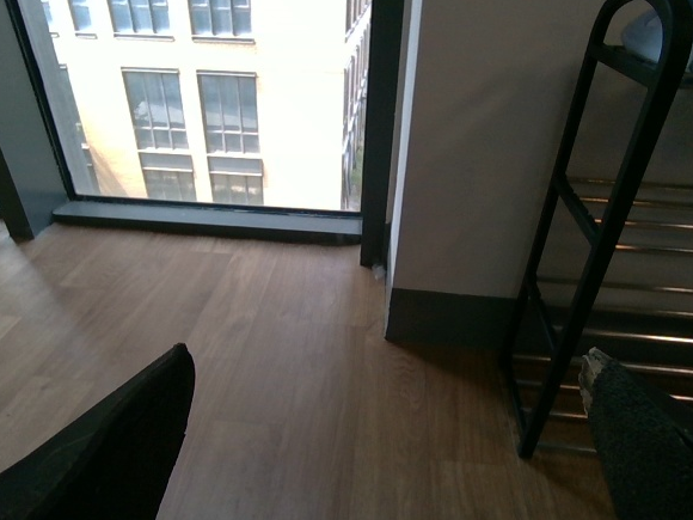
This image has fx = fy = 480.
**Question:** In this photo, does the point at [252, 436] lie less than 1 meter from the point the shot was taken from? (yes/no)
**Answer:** yes

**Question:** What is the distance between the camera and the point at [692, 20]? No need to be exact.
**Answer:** 36 centimeters

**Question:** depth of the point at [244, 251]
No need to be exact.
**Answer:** 105 centimeters

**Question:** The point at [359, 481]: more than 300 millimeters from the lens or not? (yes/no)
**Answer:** yes

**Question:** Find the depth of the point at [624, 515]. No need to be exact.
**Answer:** 9 centimeters

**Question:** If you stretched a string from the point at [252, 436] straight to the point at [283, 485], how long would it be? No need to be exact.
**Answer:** 9 centimeters

